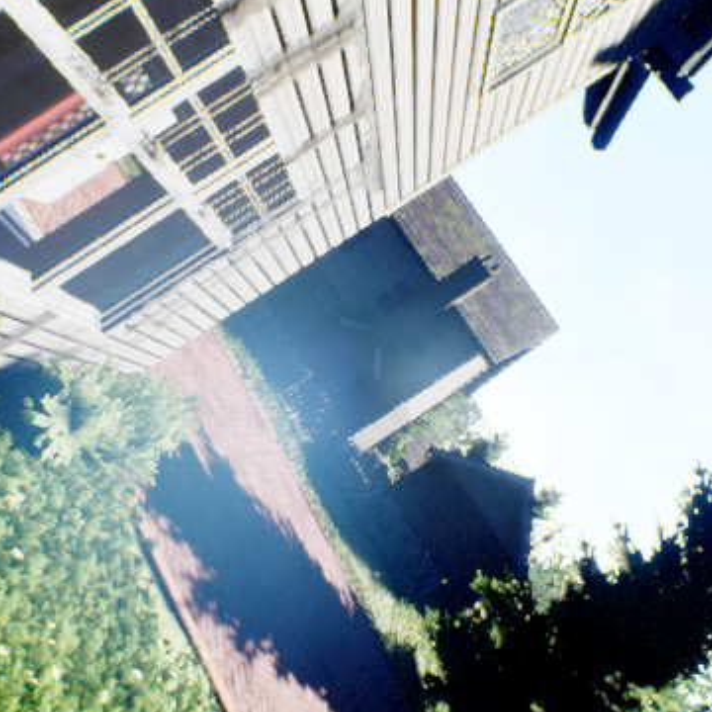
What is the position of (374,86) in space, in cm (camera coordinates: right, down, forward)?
(13, -179, 435)

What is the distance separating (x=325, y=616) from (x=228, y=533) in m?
3.96

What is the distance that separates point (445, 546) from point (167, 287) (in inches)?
777

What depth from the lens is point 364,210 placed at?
238 inches

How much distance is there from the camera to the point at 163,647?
19.0ft

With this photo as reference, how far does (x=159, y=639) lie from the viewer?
17.2 ft

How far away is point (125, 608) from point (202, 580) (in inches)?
120

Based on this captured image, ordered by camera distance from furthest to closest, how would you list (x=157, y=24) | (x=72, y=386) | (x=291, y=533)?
1. (x=291, y=533)
2. (x=157, y=24)
3. (x=72, y=386)

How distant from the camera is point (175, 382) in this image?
11.0 metres

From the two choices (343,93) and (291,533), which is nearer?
(343,93)

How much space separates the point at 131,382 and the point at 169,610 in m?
2.41

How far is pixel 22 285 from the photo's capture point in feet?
13.6

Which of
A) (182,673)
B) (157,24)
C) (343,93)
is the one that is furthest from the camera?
(157,24)

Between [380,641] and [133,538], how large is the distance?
41.3 feet

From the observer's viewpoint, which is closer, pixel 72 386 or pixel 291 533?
pixel 72 386

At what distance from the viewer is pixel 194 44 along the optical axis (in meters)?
8.03

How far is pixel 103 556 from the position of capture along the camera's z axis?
4503 mm

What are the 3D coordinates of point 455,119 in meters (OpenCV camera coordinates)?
(0.85, -1.99, 5.49)

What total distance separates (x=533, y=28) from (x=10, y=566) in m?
5.49

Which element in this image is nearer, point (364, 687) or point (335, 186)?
point (335, 186)

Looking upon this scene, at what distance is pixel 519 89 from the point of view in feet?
18.7

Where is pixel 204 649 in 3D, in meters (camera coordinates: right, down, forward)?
(-1.57, 3.07, 6.46)

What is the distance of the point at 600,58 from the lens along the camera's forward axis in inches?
241
